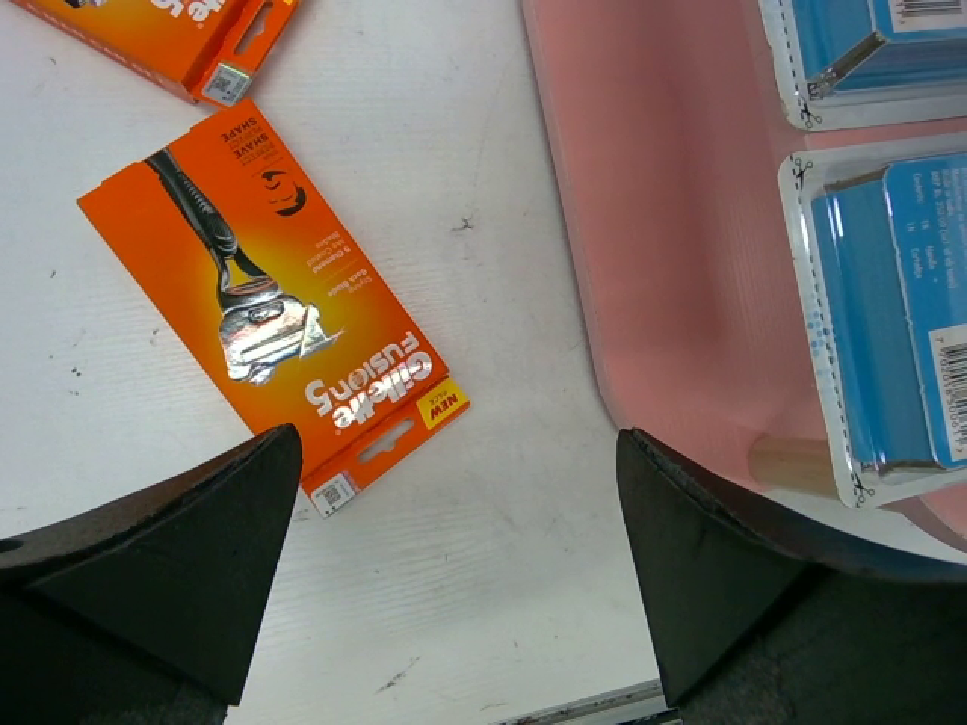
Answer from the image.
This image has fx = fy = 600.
Question: I'd like the real length of the orange pack at (222, 230), please. Report lengths in m. Roughly is fine.
Answer: 0.19 metres.

Question: Can you tell whether the orange pack at (222, 230) is broader than 0.2 metres?
Answer: Nope.

